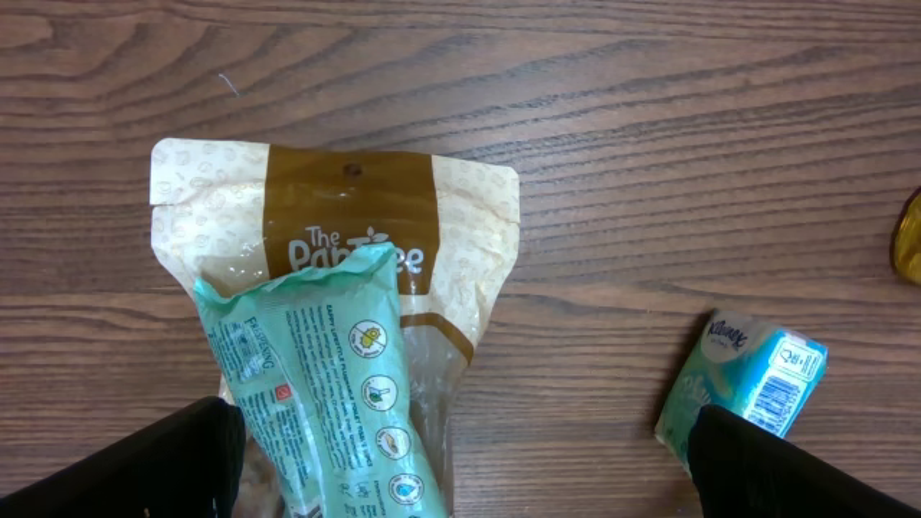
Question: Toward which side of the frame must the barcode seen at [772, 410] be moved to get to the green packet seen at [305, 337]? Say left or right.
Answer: left

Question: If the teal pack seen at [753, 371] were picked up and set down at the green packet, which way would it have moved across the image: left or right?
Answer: left

